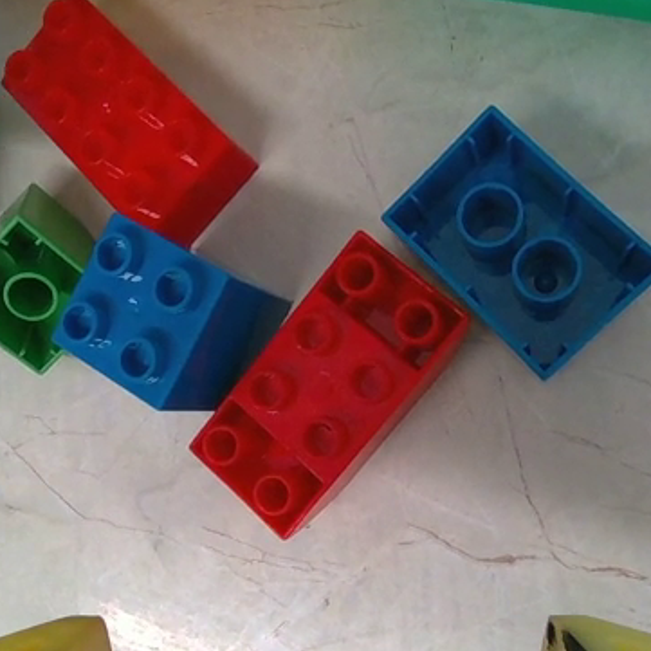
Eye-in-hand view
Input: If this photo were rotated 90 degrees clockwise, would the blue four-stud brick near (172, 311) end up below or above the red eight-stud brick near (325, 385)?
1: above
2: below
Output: 1
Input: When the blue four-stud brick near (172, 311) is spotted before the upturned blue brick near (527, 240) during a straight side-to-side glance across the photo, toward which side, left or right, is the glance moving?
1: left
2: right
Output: 2
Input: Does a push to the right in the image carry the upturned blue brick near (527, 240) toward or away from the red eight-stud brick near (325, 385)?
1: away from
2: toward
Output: 1
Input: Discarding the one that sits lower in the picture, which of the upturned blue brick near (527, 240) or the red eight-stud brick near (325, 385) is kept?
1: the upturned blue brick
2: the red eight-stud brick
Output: 1
